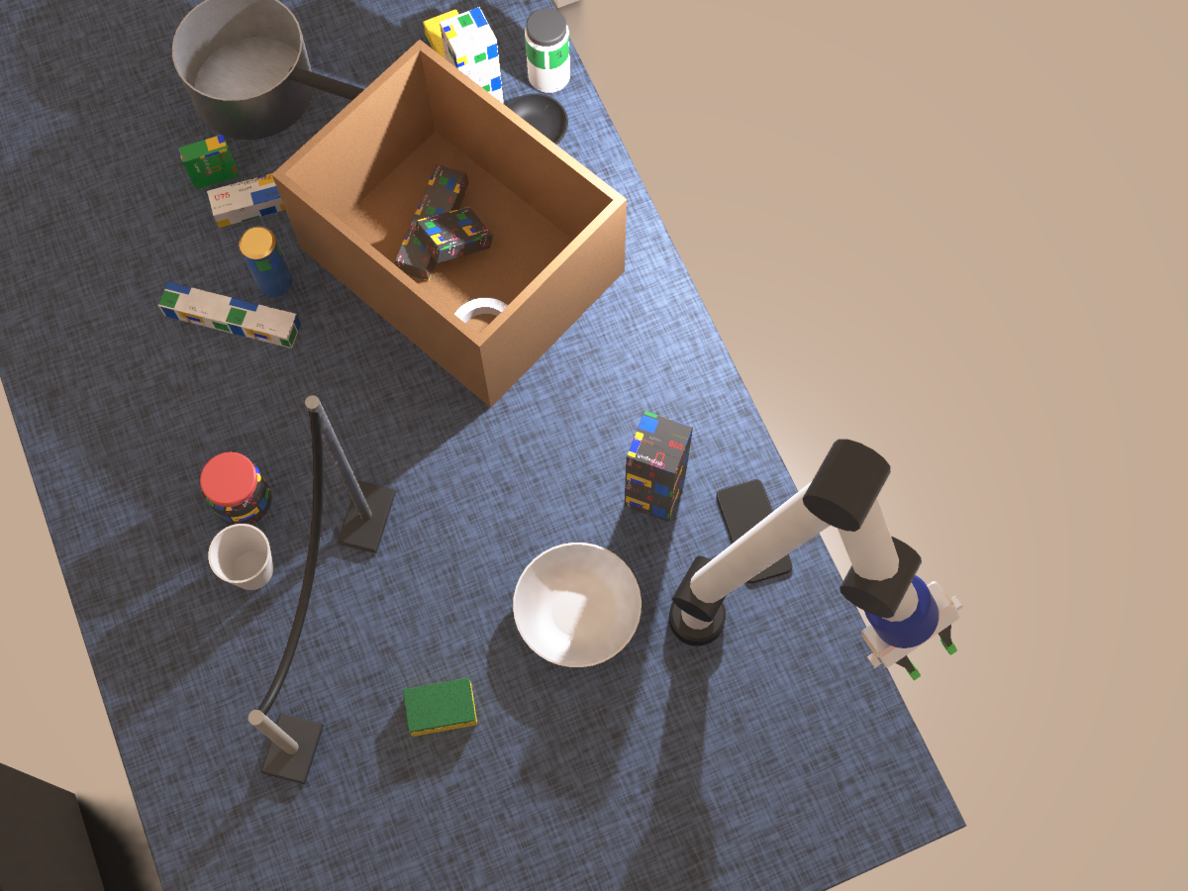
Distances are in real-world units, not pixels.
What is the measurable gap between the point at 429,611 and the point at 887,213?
1727 millimetres

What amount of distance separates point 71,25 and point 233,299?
606 mm

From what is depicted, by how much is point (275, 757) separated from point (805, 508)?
933mm

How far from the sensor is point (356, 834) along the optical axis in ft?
6.663

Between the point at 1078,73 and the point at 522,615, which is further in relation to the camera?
the point at 1078,73

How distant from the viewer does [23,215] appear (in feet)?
7.750

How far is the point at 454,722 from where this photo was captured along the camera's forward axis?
2.046 meters

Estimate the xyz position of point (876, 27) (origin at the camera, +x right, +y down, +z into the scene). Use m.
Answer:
(0.667, -0.987, 3.583)

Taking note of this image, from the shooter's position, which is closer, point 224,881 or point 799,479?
point 224,881

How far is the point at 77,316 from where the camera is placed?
230.1cm

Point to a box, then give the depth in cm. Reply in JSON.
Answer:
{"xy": [656, 465], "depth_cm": 199.0}

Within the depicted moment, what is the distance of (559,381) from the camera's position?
2259 mm

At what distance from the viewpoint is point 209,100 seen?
2312 mm

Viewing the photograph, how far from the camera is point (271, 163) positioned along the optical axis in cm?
239.2

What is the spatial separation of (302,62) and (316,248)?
30.8cm

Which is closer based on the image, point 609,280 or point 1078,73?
point 609,280

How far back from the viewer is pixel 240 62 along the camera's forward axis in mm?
2453

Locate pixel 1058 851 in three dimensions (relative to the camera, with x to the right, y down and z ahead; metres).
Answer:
(0.894, 0.782, 2.921)
